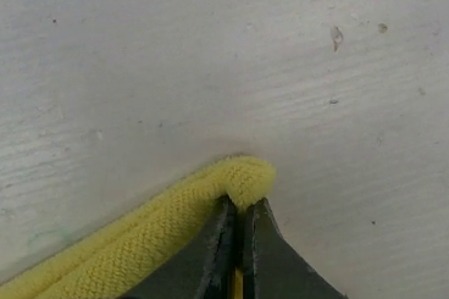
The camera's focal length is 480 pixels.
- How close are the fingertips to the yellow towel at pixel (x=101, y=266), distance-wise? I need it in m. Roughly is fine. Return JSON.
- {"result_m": 0.05}
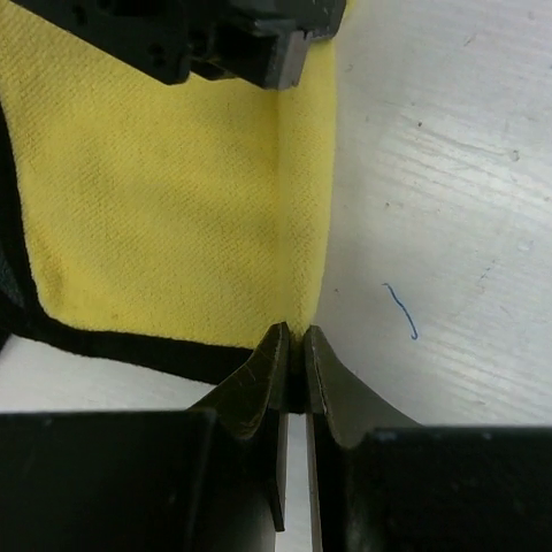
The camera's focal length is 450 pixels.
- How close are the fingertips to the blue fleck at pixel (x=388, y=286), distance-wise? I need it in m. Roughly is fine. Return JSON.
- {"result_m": 0.04}
